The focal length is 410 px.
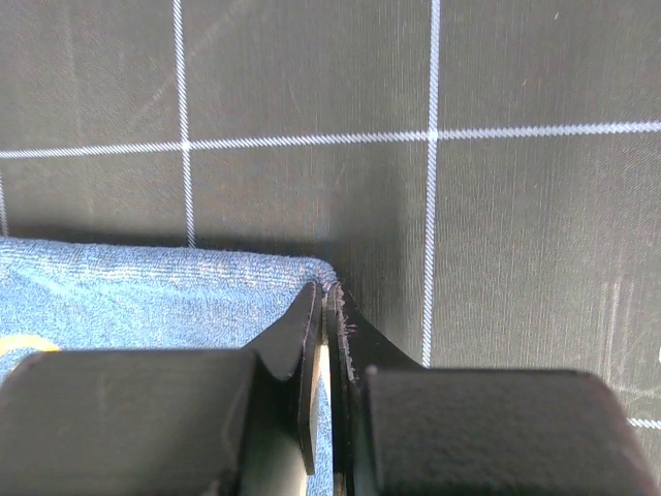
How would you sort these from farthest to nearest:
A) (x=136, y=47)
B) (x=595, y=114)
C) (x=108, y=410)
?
(x=136, y=47)
(x=595, y=114)
(x=108, y=410)

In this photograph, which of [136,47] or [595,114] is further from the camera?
[136,47]

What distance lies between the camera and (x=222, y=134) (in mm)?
171

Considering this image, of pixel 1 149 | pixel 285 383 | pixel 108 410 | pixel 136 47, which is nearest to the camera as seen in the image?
pixel 108 410

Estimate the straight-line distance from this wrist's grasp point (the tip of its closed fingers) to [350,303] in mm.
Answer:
28

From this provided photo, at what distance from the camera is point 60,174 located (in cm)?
19.4

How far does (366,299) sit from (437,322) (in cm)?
3.0

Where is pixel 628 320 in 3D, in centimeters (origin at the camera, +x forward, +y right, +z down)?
(14.6, 10.8, 2.7)

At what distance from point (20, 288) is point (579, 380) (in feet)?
0.776

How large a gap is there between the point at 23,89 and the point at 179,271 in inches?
4.86

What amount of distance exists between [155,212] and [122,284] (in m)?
0.035

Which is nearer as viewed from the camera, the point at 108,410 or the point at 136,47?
the point at 108,410

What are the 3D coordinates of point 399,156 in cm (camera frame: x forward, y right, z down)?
(15.5, 2.6, -3.5)

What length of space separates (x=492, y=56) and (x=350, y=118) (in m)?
0.055

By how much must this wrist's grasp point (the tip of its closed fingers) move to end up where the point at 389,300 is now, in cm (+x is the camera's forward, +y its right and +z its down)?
(1.6, 2.6, 0.3)

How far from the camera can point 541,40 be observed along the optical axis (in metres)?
0.138

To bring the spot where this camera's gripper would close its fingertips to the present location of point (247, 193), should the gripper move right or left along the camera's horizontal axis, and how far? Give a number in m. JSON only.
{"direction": "left", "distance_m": 0.033}

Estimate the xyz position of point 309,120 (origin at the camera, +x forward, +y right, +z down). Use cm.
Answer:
(16.1, -0.9, -5.1)

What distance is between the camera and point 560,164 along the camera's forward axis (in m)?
0.143

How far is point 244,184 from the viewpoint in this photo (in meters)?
0.172

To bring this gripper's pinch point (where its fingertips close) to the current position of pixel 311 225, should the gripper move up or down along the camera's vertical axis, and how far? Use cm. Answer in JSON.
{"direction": "up", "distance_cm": 2.7}

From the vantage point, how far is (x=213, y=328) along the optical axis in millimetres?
174

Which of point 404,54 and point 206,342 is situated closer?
point 404,54

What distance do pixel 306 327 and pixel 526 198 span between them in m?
0.098

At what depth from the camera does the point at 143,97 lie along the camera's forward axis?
0.177m

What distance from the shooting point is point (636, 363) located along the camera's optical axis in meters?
0.147

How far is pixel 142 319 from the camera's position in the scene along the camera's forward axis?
0.601 feet
